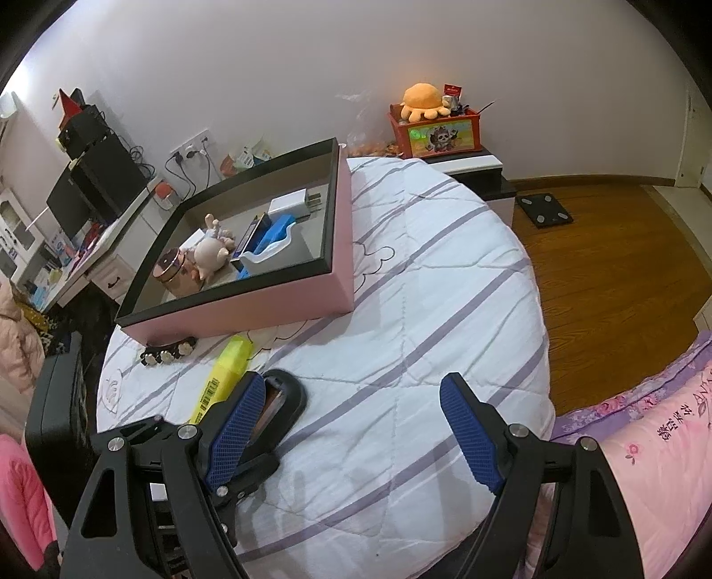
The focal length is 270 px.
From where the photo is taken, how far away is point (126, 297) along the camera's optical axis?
0.26 metres

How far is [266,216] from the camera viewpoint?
309mm

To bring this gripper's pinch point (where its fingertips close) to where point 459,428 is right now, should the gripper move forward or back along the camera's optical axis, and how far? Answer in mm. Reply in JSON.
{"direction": "back", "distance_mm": 38}

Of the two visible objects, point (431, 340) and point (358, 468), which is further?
point (431, 340)

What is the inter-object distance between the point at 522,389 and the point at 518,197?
1.48m

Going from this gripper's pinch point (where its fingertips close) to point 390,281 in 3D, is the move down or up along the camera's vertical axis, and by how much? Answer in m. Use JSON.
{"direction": "up", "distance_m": 0.056}

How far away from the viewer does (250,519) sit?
136 millimetres

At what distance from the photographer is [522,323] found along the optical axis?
166mm

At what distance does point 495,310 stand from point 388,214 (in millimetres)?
149

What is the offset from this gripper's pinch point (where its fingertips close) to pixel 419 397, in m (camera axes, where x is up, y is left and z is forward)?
(-0.020, -0.041, 0.032)

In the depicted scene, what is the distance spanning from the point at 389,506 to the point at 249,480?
3.43 inches

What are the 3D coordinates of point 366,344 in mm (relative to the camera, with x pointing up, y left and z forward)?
(-27, -11, 194)

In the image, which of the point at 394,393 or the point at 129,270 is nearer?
the point at 394,393

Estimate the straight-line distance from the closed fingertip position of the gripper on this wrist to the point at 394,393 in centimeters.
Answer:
5.0

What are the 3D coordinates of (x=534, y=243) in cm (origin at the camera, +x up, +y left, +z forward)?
(28.1, -83.4, 102.8)

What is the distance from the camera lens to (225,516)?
4.36 inches

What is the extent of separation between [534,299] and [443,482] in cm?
14.6

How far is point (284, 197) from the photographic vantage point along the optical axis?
31.3 cm

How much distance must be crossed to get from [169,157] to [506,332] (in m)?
1.50

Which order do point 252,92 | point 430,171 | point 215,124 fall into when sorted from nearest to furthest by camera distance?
point 430,171
point 252,92
point 215,124

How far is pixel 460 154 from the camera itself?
88.6 cm

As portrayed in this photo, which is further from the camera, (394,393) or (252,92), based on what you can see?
(252,92)

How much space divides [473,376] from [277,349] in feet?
0.49

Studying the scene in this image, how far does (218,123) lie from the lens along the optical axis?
91.6 centimetres

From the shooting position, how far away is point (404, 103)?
0.85 m

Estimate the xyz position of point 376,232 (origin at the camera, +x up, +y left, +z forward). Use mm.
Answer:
(71, -24, 259)

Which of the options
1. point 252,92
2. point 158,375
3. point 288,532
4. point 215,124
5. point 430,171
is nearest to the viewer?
point 288,532
